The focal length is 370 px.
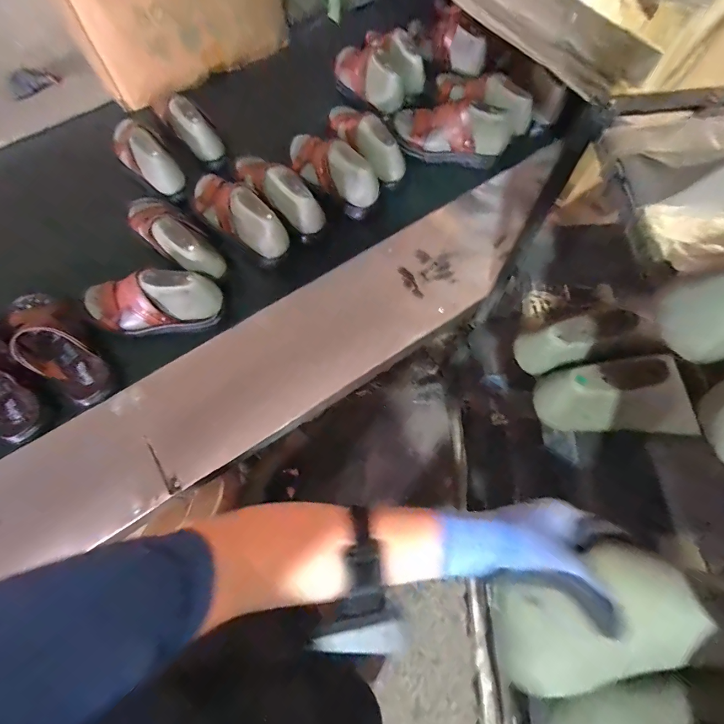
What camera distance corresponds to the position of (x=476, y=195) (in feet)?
2.706

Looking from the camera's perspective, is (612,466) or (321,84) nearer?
(612,466)

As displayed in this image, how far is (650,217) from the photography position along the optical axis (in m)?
0.313

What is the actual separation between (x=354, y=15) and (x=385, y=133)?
0.692 metres

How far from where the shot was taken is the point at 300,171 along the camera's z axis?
33.45 inches

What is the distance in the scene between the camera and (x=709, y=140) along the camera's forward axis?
0.339 meters

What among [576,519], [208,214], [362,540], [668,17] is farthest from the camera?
[208,214]

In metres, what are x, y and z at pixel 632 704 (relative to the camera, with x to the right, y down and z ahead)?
(0.205, 0.260, 0.285)

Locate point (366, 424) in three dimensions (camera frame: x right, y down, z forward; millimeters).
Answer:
(15, 217, 1300)

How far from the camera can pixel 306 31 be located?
109.8 cm

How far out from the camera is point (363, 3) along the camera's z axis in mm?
1098

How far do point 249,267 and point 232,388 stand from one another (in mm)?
292

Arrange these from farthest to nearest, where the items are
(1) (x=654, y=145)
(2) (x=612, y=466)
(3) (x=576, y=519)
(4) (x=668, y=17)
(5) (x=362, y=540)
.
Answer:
(4) (x=668, y=17)
(2) (x=612, y=466)
(1) (x=654, y=145)
(3) (x=576, y=519)
(5) (x=362, y=540)

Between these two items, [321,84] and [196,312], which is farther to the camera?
[321,84]

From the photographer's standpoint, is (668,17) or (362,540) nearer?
(362,540)

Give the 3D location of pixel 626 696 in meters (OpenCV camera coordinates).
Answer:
(0.204, 0.258, 0.290)

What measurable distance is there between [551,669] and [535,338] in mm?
321

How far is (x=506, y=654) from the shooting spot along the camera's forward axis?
0.301 meters

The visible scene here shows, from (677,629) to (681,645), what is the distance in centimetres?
1.2

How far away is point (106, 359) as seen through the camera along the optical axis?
72.1cm

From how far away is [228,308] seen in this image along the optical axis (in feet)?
2.399

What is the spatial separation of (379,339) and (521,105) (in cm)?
61.8

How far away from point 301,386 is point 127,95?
83.5 centimetres
